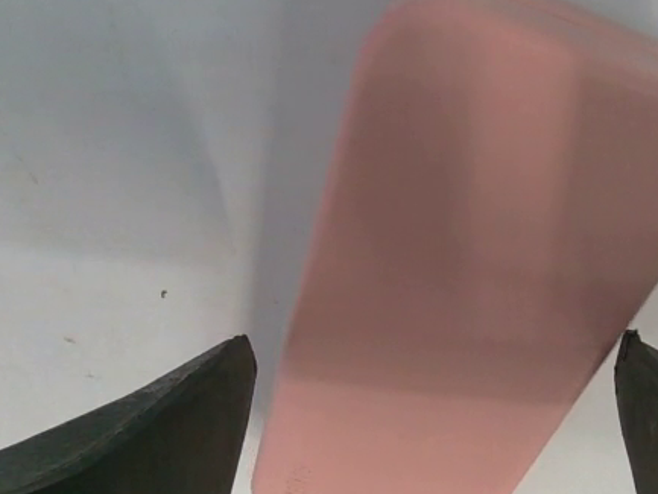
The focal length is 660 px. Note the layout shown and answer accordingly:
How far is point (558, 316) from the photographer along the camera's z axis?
0.13m

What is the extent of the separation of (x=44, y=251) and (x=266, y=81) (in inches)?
3.74

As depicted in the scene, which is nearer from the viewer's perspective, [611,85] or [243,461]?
[611,85]

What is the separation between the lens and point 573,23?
11.2 cm

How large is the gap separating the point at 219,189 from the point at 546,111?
94 millimetres

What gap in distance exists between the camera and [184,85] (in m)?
0.16

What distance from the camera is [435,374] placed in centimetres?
14.8

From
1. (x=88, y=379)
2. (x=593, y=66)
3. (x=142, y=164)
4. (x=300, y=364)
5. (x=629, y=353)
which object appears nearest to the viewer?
(x=593, y=66)

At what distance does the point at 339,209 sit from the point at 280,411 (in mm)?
66

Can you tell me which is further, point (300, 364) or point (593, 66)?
point (300, 364)

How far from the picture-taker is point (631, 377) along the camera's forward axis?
0.423 feet

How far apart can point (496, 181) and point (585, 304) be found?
3.3cm

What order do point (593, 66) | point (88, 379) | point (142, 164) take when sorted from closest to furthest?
point (593, 66)
point (142, 164)
point (88, 379)

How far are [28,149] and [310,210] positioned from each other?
7.7 cm

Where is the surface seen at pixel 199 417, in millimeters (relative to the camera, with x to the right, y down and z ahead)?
(-22, 30, 120)

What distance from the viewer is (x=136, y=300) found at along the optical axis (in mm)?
209

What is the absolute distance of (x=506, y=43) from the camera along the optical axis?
0.340ft

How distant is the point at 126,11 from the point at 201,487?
10.4 centimetres

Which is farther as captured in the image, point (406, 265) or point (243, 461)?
point (243, 461)

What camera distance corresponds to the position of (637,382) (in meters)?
0.12

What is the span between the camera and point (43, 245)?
0.21 m

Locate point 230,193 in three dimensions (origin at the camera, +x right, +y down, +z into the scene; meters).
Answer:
(-0.024, -0.013, 0.176)

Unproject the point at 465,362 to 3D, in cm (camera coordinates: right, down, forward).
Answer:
(3.1, 2.6, 14.3)
